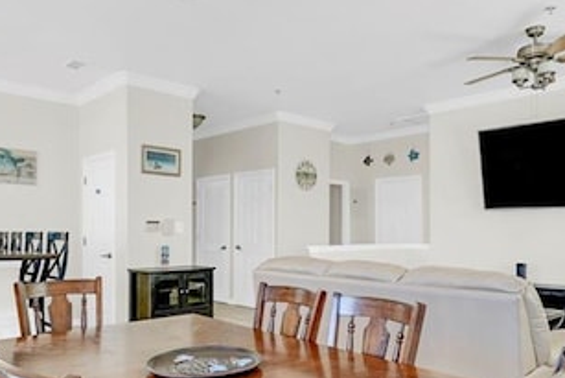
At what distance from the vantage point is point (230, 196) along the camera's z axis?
784 cm

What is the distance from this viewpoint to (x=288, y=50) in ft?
15.8

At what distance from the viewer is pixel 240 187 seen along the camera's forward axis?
7.70 meters

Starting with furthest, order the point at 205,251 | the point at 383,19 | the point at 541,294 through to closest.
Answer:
the point at 205,251 > the point at 541,294 > the point at 383,19

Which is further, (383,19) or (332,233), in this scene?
(332,233)

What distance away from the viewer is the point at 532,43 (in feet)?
14.3

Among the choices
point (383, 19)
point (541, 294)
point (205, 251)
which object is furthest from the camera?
point (205, 251)

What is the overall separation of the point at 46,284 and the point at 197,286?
3.12 m

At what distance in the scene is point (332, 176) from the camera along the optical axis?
912 centimetres

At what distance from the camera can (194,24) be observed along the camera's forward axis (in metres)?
4.21

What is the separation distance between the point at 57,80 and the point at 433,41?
3.95 m

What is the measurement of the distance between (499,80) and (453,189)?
57.7 inches

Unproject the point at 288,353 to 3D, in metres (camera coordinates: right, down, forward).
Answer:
(0.02, 0.62, 1.83)

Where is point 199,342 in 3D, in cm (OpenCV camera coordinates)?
(-33, 62, 199)

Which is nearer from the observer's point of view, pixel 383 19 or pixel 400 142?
pixel 383 19

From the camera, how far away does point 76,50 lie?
4.77 metres

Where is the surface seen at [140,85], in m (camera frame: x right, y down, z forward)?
(-1.49, -1.07, 5.47)

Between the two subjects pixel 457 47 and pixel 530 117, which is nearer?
pixel 457 47

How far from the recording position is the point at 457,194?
6355 millimetres

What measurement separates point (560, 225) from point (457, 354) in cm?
360

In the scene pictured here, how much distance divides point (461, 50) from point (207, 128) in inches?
174

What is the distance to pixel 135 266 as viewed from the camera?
5284 millimetres

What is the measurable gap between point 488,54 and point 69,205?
4912 millimetres
